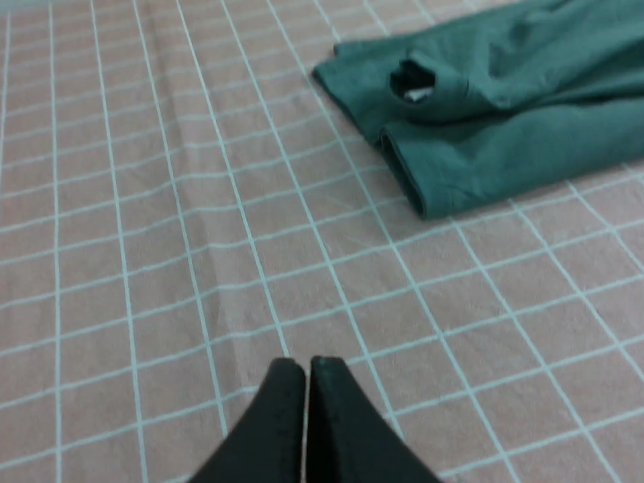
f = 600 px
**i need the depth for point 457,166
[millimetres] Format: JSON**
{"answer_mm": 441}

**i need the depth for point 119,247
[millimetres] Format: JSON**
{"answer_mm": 447}

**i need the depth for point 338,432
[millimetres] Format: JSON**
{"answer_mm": 86}

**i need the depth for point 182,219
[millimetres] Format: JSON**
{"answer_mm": 459}

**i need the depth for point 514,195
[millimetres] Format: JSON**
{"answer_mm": 451}

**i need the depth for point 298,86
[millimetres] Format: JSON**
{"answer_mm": 568}

